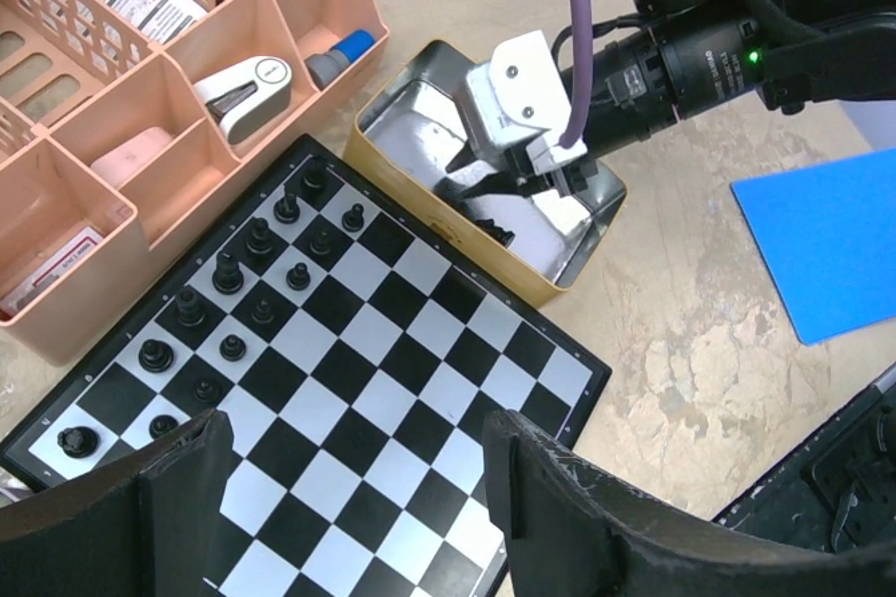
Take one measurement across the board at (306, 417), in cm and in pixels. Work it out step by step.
Real size ≈ 27.8 cm
Endpoints: (147, 295), (504, 569)
Apparent size = √((504 - 147)² + (569 - 295)²) = 450 px
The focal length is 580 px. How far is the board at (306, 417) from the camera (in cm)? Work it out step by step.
Distance = focal length × real size / apparent size = 580 × 27.8 / 450 = 35.8 cm
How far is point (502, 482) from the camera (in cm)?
13.7
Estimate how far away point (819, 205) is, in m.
0.547
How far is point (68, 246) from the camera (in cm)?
34.3
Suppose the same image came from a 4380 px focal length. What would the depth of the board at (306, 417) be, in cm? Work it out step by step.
Distance = focal length × real size / apparent size = 4380 × 27.8 / 450 = 270.6 cm
